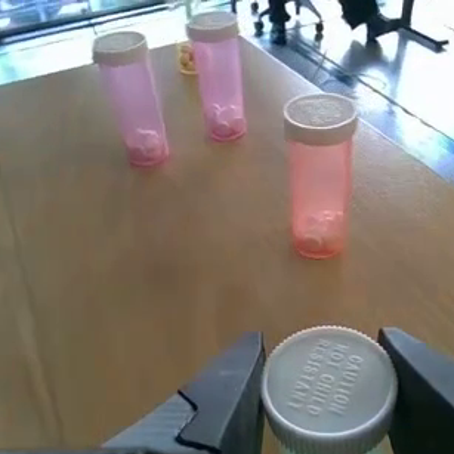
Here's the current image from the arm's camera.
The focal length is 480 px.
Input: To centre the pale green bottle seen at (327, 429) in the photo, should the pale green bottle seen at (327, 429) be slid left or right, as seen from the camera?
[a] right [b] left
Output: [b]
Input: Which vertical line of a 3x3 composition grid lies closer to the pale green bottle seen at (327, 429): left or right?
[a] left [b] right
Output: [b]
Input: To push the red-orange bottle seen at (315, 176) aside, should the gripper travel along the right or left part of the frame?
[a] left [b] right
Output: [b]
Input: Splitting the image down the middle and listing items per half, on which half's list, left or right, does the red-orange bottle seen at (315, 176) not appear?
[a] right [b] left
Output: [b]
Input: If this were one lens of a stereo pair, which would show the smaller disparity between left and right images: the red-orange bottle seen at (315, 176) or the pale green bottle seen at (327, 429)?
[a] the pale green bottle [b] the red-orange bottle
Output: [b]
